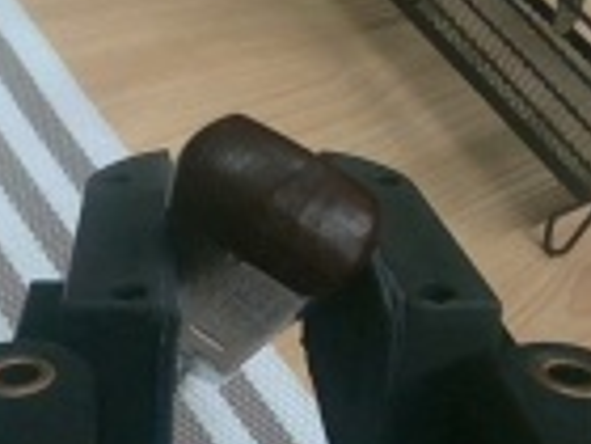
Prompt: So which is further, pixel [263, 90] or the rounded wooden handle near [280, 205]?
Response: Pixel [263, 90].

Prompt: If you measured straight from pixel [580, 302] to the rounded wooden handle near [280, 205] with a ruler, what would you get?
Response: 30.4 cm.

Prompt: Tell me how far into the scene pixel [356, 306] sits, measured from the camera.
Response: 9.0 cm.

Prompt: Quick one: depth of pixel [306, 78]?
Response: 37.6 cm.

Prompt: hey which is further back, pixel [542, 285] or pixel [44, 264]
Response: Pixel [542, 285].

Prompt: If I'm looking through this camera, how far away is pixel [580, 302]?
Response: 36.7 cm.

Prompt: How far into the scene is pixel [365, 116], counting from the camera?
Response: 37.7 cm.

